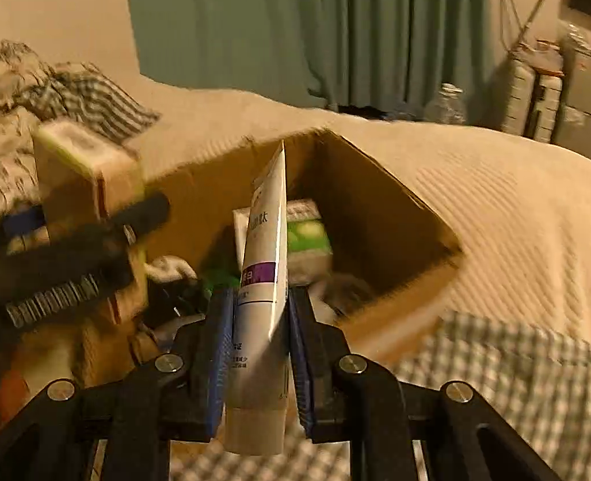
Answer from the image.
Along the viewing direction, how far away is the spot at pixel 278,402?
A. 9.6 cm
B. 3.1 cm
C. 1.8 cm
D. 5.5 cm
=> A
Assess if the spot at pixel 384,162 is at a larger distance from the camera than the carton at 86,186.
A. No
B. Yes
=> B
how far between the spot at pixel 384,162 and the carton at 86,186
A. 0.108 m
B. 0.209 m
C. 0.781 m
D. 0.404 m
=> D
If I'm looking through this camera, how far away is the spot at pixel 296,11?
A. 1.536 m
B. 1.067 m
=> A
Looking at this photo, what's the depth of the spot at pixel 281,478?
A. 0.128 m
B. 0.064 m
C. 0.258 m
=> C
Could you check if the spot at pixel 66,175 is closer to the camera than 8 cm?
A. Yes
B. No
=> B
